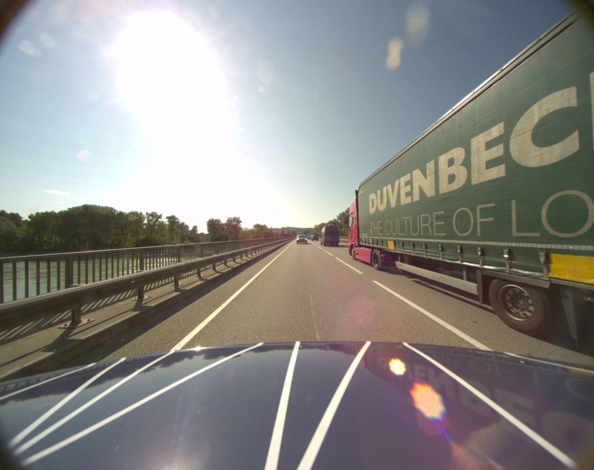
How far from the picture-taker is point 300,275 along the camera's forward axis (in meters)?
8.62

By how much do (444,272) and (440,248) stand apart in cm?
91

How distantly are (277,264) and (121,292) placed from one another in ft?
28.8

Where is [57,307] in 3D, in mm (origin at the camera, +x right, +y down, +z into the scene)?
(-3163, 922, 2744)

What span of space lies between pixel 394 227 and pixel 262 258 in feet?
35.0

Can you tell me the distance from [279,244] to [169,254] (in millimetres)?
26432

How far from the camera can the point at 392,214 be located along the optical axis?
22.4 feet

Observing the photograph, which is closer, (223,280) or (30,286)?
(30,286)

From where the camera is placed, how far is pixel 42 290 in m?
3.78

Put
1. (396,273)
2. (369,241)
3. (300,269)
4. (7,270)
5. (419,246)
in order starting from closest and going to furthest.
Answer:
(7,270) < (419,246) < (396,273) < (369,241) < (300,269)

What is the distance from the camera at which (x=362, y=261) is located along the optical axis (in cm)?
1059

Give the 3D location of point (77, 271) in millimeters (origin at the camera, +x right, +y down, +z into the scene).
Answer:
(-4514, 694, 4270)

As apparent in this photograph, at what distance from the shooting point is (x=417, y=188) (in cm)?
548

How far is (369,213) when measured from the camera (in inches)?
359

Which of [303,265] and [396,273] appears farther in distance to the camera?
[303,265]

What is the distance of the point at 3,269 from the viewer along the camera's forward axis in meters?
3.22

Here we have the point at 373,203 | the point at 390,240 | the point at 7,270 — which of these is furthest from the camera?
the point at 373,203

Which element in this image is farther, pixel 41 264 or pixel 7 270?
pixel 41 264

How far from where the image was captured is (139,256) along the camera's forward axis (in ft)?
19.7

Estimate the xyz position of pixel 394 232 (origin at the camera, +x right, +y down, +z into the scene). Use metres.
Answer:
(3.12, -0.17, 6.73)

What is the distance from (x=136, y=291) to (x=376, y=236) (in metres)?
7.82

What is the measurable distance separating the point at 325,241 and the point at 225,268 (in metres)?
19.0

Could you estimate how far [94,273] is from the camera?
4.72 meters
